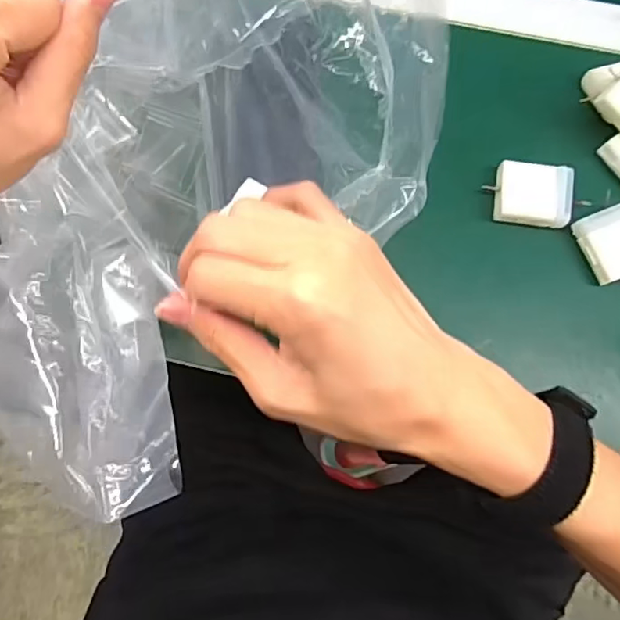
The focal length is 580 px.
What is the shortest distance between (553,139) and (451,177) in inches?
3.00

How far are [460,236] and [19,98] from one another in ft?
1.013

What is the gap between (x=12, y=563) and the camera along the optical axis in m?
1.041

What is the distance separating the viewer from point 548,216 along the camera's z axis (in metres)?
0.408

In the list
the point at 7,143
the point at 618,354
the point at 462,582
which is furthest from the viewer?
the point at 462,582

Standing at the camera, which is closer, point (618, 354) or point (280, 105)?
point (280, 105)

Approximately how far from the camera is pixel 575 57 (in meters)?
0.422

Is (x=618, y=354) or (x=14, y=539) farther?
(x=14, y=539)

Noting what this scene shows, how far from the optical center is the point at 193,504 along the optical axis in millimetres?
561

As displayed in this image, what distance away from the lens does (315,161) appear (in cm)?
30.9

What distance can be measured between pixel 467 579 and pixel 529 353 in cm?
24.4

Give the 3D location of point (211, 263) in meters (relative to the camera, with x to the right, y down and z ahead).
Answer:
(-0.042, -0.020, 0.239)

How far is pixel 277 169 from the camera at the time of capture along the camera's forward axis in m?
0.307

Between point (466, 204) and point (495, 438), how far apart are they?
0.711 feet

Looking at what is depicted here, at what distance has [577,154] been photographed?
1.383 feet

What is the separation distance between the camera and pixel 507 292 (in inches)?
16.64

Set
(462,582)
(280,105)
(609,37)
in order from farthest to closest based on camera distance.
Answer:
(462,582), (609,37), (280,105)

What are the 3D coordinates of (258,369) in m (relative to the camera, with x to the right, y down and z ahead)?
(-0.023, 0.026, 0.253)

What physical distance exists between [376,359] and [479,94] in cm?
26.6

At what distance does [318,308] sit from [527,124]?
286 mm

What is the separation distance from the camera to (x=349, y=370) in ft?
0.773

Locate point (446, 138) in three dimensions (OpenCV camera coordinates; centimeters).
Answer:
(9.7, -12.3, 41.8)

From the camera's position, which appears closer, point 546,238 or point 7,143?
point 7,143
